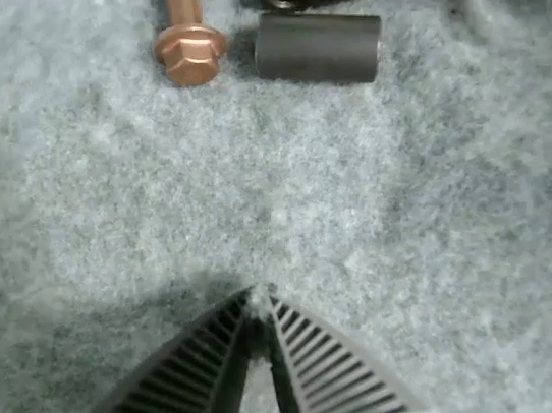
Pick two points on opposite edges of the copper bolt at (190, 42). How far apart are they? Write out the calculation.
Actual size ≈ 2.3 cm
Endpoints: (181, 84), (199, 9)
Size in pixels = √((199 − 181)² + (84 − 9)²) = 77 px
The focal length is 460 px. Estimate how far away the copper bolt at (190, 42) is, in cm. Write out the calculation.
Depth = focal length × actual size ÷ size in pixels = 460 × 2.3 ÷ 77 = 13.7 cm
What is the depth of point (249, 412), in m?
0.140
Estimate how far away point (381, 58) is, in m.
0.145
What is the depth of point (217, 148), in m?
0.148
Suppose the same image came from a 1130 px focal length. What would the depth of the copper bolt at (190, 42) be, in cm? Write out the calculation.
Depth = focal length × actual size ÷ size in pixels = 1130 × 2.3 ÷ 77 = 33.8 cm
